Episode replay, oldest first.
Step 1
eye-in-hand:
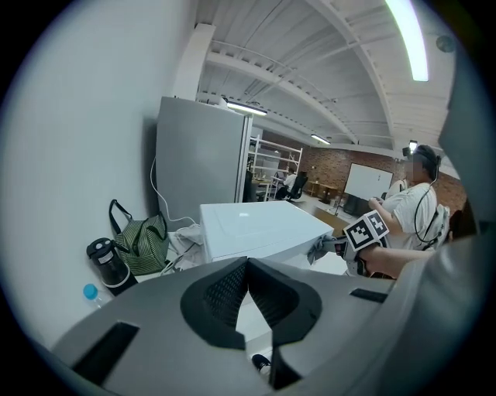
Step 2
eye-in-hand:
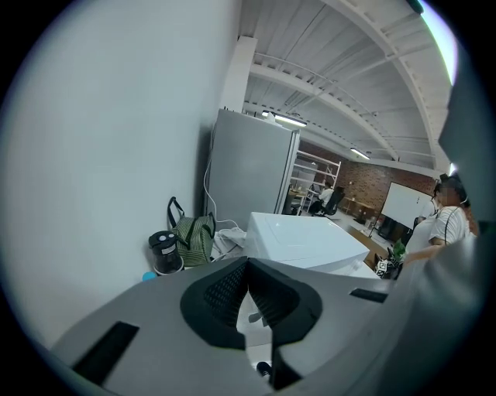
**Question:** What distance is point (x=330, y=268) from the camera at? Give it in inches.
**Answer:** approx. 10.9 inches

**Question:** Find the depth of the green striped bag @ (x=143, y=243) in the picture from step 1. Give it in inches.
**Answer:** approx. 12.2 inches

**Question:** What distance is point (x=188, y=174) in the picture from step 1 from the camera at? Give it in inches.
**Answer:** approx. 25.9 inches

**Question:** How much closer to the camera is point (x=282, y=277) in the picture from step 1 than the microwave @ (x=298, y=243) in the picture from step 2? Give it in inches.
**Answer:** 10.8 inches

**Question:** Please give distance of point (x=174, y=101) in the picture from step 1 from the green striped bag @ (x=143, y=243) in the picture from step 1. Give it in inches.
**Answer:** approx. 28.4 inches

